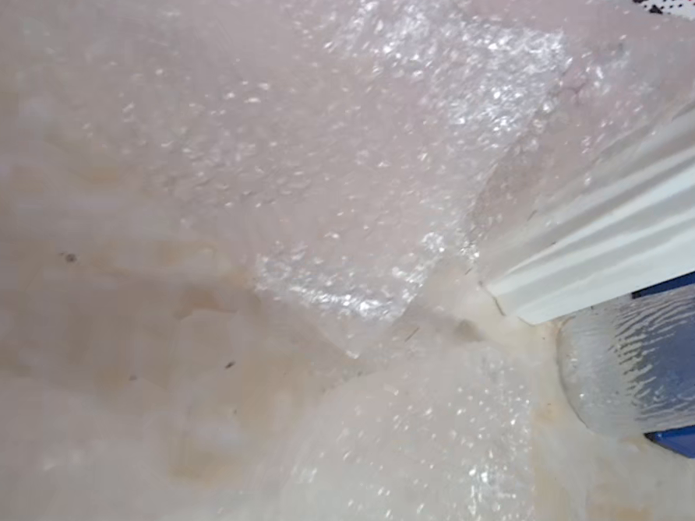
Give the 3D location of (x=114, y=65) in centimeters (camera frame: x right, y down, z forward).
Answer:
(-10.2, -7.9, 23.7)

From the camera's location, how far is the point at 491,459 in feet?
0.96

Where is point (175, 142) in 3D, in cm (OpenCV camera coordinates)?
(-7.7, -4.9, 24.0)

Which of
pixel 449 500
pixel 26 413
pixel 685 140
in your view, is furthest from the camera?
pixel 449 500

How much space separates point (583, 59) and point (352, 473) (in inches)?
8.88

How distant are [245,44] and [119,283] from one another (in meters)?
0.12

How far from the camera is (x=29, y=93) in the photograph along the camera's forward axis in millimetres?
224

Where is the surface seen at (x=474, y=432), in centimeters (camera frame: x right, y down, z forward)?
(7.3, 9.3, 29.4)

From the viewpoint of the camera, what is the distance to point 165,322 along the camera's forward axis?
8.70 inches

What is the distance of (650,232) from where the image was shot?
26.3 centimetres

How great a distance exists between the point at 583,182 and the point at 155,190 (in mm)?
214

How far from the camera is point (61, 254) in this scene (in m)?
0.21

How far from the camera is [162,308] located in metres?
0.22

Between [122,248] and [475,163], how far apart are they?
174 mm

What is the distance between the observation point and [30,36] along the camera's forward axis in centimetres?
22.8

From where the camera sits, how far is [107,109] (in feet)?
0.77

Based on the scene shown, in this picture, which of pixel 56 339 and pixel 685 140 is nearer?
pixel 56 339

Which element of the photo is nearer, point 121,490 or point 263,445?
point 121,490

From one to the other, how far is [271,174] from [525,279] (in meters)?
0.17

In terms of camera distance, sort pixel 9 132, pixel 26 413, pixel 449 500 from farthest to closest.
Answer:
pixel 449 500, pixel 9 132, pixel 26 413

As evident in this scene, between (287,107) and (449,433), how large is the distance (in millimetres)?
181

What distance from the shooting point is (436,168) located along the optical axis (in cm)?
26.9

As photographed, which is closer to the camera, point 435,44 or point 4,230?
point 4,230
